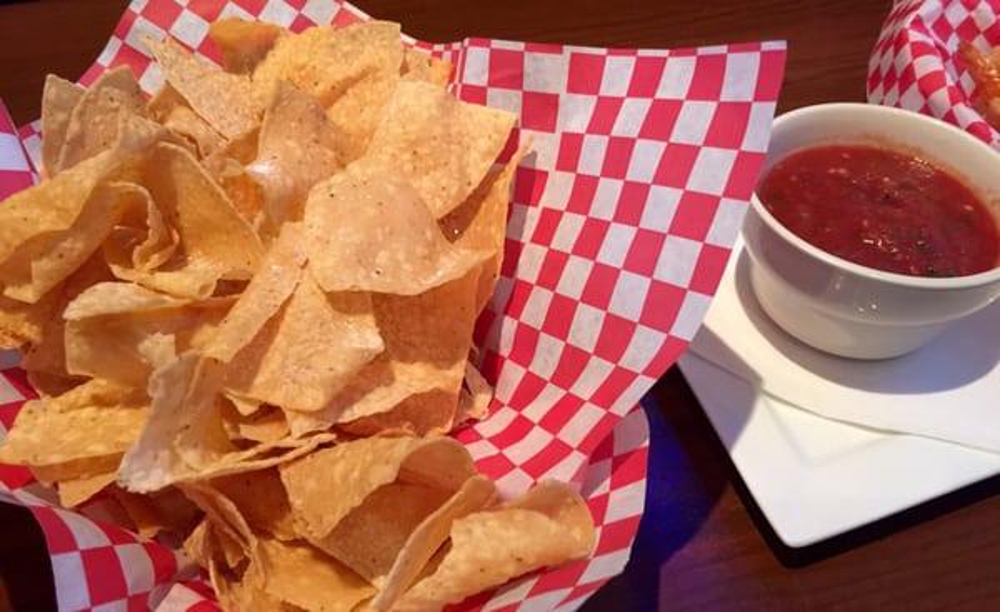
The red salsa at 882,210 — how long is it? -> 8.0 cm
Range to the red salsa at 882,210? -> 41.9 cm
